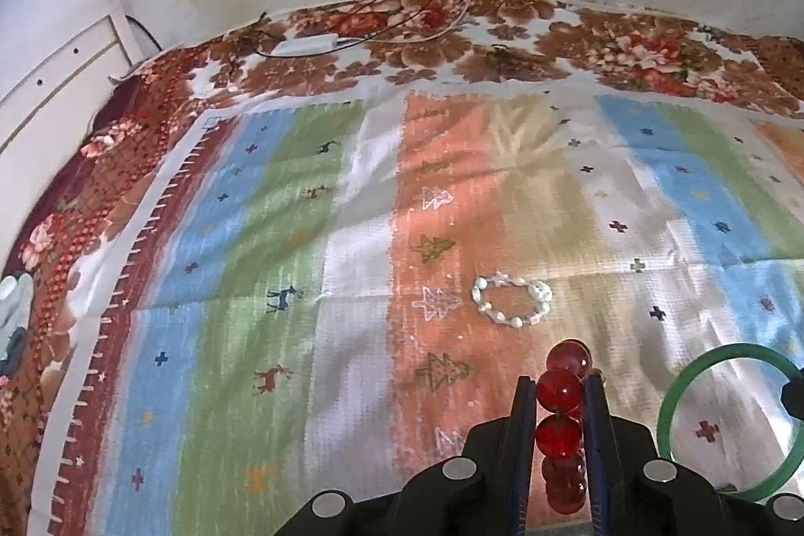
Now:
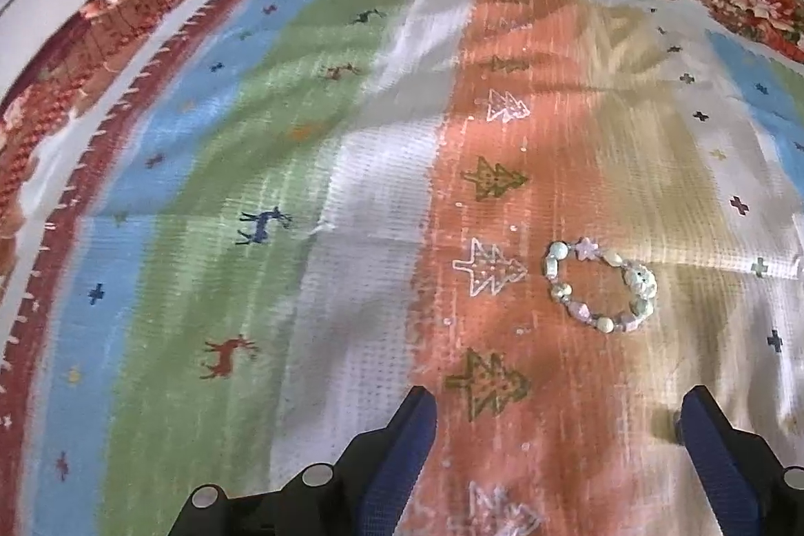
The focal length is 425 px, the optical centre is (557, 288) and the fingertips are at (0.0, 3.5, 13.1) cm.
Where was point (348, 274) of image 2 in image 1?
[345, 320]
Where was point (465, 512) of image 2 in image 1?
[434, 448]
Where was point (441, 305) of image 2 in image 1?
[407, 329]
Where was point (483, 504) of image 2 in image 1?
[445, 441]
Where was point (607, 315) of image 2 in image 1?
[517, 316]
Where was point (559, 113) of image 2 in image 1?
[474, 194]
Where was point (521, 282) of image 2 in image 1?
[458, 308]
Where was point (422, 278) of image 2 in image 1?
[393, 315]
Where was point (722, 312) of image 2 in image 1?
[607, 301]
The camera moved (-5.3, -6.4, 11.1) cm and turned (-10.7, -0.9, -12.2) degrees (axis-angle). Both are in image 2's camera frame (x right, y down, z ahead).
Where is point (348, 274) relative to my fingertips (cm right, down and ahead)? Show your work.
In image 1: (345, 320)
Lens distortion: large, but it mostly cancels out here
With the camera's turn undone = (345, 320) rotated by (10.7, 0.9, 12.2) degrees = (357, 196)
Parallax in y = 196 - 274 = -78 px
Pixels from centre = 196 - 288 = -92 px
Depth = (focal length · move down - pixels from centre · move ahead) / parallax = (425 · (-6.4) - (-92) · 11.1) / (-78) = (-2720 - (-1021.2)) / (-78) = -1698.8 / (-78) = 21.8 cm
Right of the camera ≈ -11.7 cm
Down from the camera ≈ -0.8 cm
Offset = (right, down, depth) - fingertips = (-11.7, -0.8, 21.8) - (0.0, 3.5, 13.1) = (-11.7, -4.3, 8.7) cm
Between the fingers? no
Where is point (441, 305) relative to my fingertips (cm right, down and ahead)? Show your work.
In image 1: (407, 329)
Lens distortion: small
With the camera's turn undone = (407, 329) rotated by (10.7, 0.9, 12.2) degrees = (417, 218)
Parallax in y = 218 - 305 = -87 px
Pixels from centre = 218 - 288 = -70 px
Depth = (focal length · move down - pixels from centre · move ahead) / parallax = (425 · (-6.4) - (-70) · 11.1) / (-87) = (-2720 - (-777)) / (-87) = -1943 / (-87) = 22.3 cm
Right of the camera ≈ -6.3 cm
Down from the camera ≈ 0.9 cm
Offset = (right, down, depth) - fingertips = (-6.3, 0.9, 22.3) - (0.0, 3.5, 13.1) = (-6.3, -2.6, 9.2) cm
Between the fingers? no
